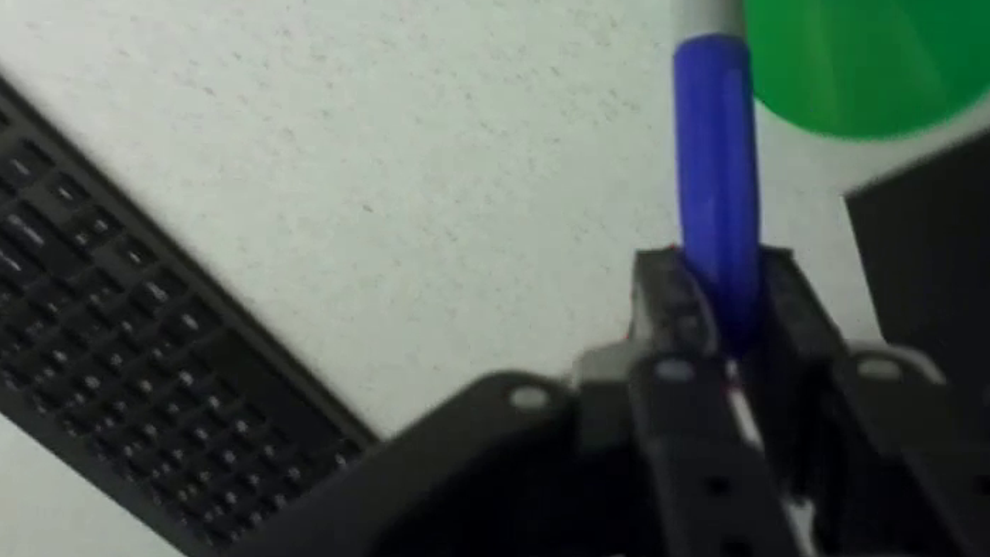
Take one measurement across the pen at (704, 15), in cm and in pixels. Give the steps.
Actual size ~ 1.1 cm
Endpoints: (672, 17), (742, 13)
Size in pixels = sqrt((742 - 672)**2 + (17 - 13)**2) = 70 px
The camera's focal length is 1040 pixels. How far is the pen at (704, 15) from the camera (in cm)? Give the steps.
Distance from the camera = focal length * actual size / size in pixels = 1040 * 1.1 / 70 = 16.3 cm
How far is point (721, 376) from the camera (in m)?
0.13
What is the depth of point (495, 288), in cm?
43.9
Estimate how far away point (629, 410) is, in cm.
12.5
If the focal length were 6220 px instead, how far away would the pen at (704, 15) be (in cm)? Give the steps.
Distance from the camera = focal length * actual size / size in pixels = 6220 * 1.1 / 70 = 97.7 cm
